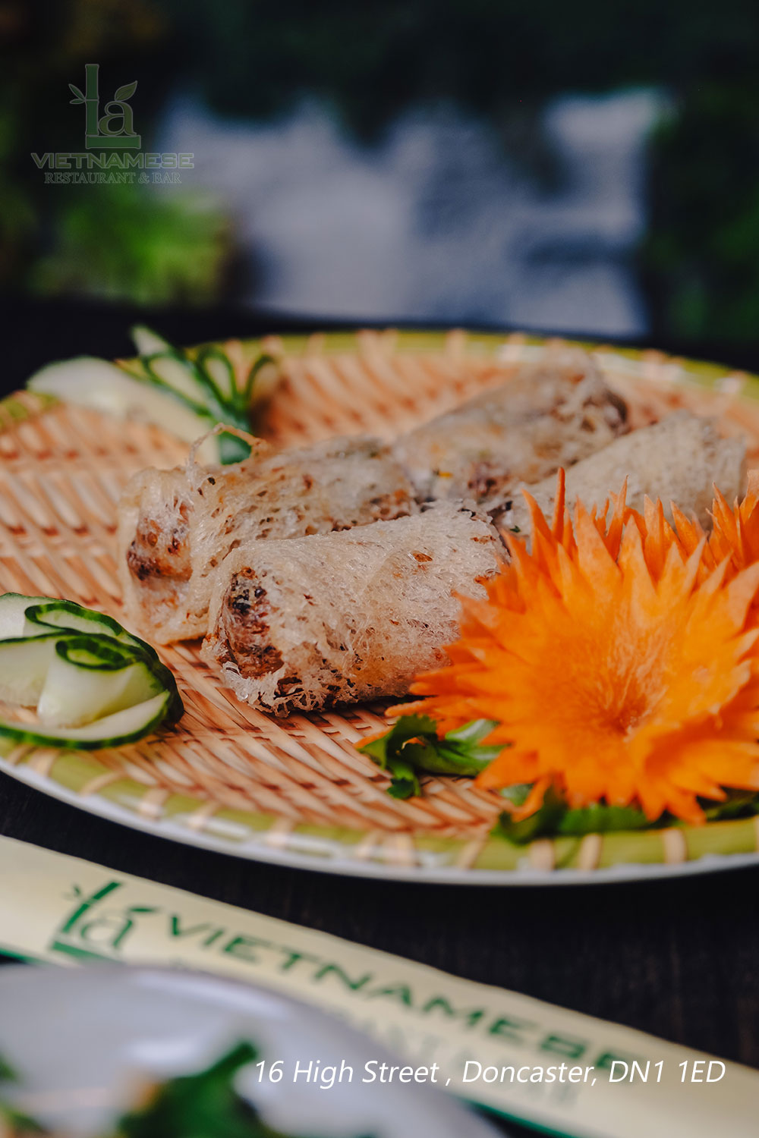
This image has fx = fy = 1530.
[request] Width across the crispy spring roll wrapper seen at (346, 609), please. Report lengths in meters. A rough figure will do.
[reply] 0.04 m
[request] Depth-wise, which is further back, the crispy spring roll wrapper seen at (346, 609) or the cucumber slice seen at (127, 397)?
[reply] the cucumber slice
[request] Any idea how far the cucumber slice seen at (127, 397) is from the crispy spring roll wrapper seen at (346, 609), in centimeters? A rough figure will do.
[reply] 14 cm
